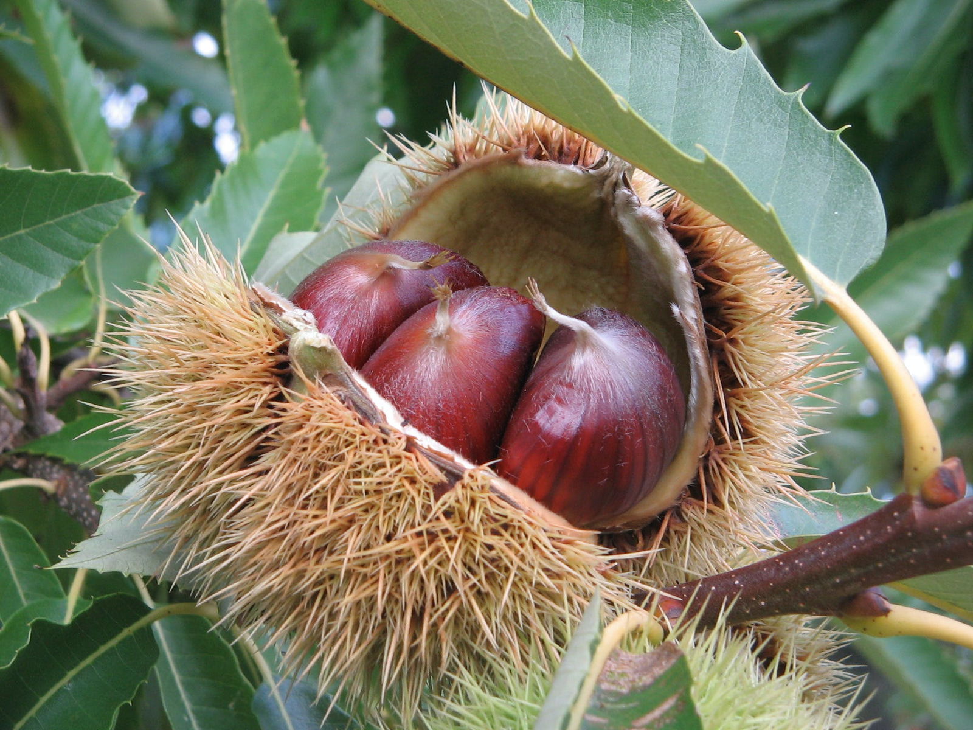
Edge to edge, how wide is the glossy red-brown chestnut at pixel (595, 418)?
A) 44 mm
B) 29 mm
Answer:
B)
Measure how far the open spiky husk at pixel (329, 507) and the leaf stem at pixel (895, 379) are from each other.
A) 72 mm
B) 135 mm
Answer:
A)
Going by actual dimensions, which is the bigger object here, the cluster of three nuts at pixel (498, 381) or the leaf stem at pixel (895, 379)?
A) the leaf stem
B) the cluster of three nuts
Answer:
B)
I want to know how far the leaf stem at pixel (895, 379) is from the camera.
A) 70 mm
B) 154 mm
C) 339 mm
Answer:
B)
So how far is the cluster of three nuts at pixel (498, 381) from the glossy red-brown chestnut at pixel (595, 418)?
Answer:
15 mm
